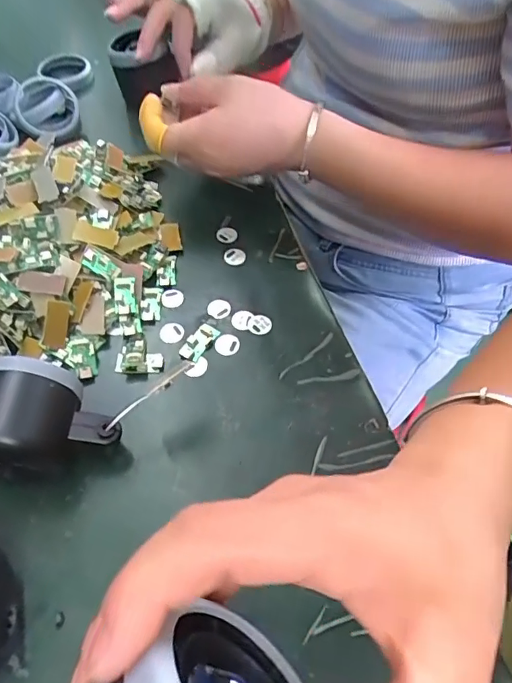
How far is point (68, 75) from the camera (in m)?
0.534
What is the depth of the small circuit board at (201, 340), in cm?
35.1
